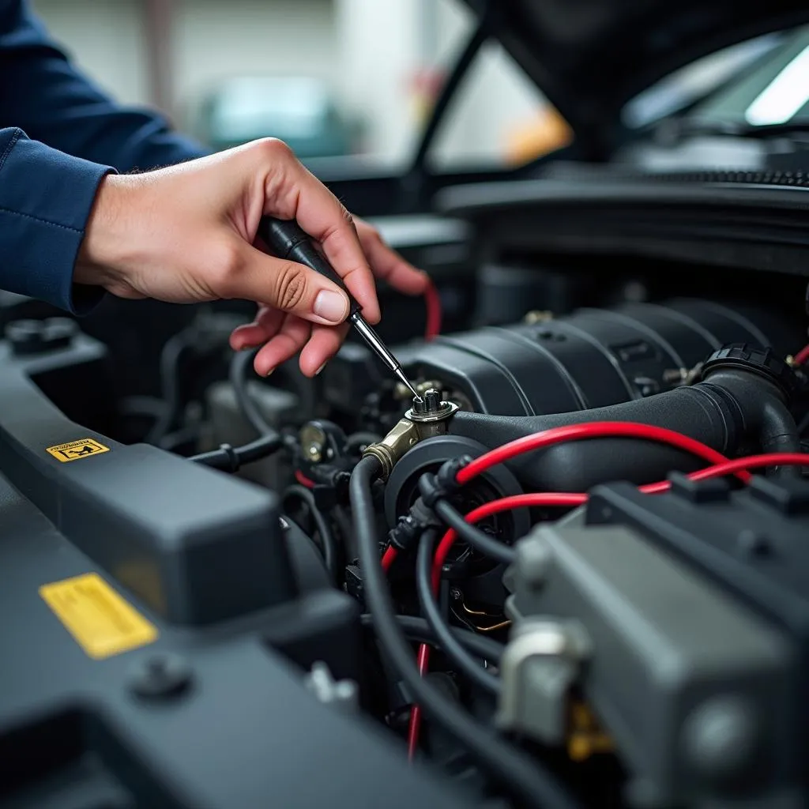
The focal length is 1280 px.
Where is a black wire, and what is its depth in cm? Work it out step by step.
Location: (442, 625)
Opposite edges: (419, 540), (491, 693)
Apparent size = √((491 - 419)² + (693 - 540)²) = 169 px
Real size ≈ 11.4 cm
Distance from the camera = focal length · real size / apparent size = 1280 · 11.4 / 169 = 86.3 cm
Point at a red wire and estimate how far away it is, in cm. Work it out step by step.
Location: (591, 434)
Opposite edges: (460, 472), (746, 472)
Apparent size = 746 - 460 = 286 px
Real size ≈ 20.9 cm
Distance from the camera = focal length · real size / apparent size = 1280 · 20.9 / 286 = 93.5 cm
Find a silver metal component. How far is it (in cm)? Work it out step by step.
Location: (645, 663)
Opposite edges: (517, 558), (801, 803)
Apparent size = √((801 - 517)² + (803 - 558)²) = 375 px
Real size ≈ 21.1 cm
Distance from the camera = focal length · real size / apparent size = 1280 · 21.1 / 375 = 72.0 cm
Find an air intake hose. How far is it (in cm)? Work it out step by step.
Location: (687, 410)
Opposite edges: (452, 432), (795, 391)
Apparent size = √((795 - 452)² + (432 - 391)²) = 345 px
Real size ≈ 26.9 cm
Distance from the camera = focal length · real size / apparent size = 1280 · 26.9 / 345 = 99.8 cm
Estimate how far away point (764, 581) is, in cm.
72.9
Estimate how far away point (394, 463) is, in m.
0.988
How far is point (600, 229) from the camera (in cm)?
141.1
